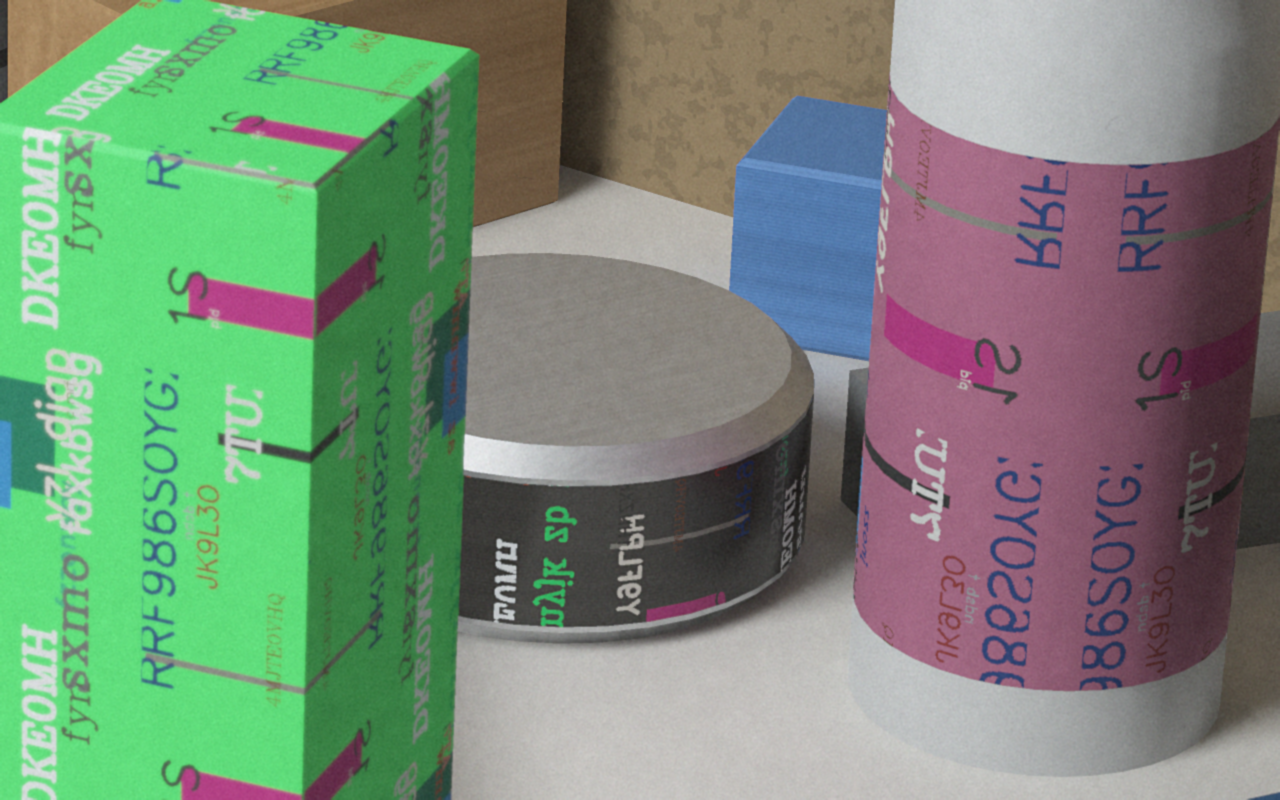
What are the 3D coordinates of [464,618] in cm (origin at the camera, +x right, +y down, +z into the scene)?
(-2.8, 3.5, 88.8)

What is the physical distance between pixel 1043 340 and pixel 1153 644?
5.6 cm

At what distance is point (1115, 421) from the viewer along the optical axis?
0.835m

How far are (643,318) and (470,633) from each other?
2.59 inches

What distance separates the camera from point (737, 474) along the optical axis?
888 mm

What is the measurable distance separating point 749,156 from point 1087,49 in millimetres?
187

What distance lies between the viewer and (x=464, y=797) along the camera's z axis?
33.26 inches

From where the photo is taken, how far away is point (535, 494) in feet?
2.877

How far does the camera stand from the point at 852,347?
3.270ft

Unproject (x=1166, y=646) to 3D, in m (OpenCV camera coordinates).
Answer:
(0.081, 0.038, 0.856)

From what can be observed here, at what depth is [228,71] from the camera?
61.1 cm

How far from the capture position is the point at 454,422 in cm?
63.7

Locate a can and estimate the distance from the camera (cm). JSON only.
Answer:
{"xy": [624, 450], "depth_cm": 87.9}

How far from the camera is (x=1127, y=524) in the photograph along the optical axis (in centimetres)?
84.3

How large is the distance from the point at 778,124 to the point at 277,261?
0.423 m

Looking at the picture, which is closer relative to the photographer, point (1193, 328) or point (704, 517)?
point (1193, 328)

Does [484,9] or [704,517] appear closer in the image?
[704,517]

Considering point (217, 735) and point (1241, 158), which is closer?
point (217, 735)
